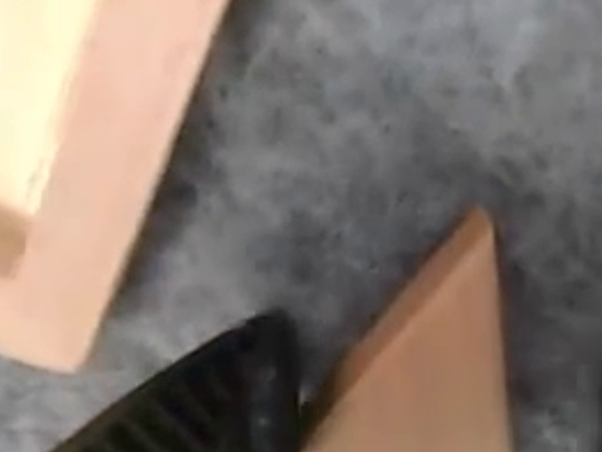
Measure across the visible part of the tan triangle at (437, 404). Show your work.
Actual size ~ 2.1 cm
Edge pixels: (318, 415), (505, 399)
Apparent size = sqrt((505 - 318)**2 + (415 - 399)**2) = 188 px
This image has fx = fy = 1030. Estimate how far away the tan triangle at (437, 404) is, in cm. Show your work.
Depth = focal length * actual size / apparent size = 1030 * 2.1 / 188 = 11.5 cm
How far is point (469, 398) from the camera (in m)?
0.111
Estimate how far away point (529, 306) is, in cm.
11.7
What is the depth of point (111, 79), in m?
0.098
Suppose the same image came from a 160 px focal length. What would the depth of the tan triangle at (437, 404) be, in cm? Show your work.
Depth = focal length * actual size / apparent size = 160 * 2.1 / 188 = 1.8 cm
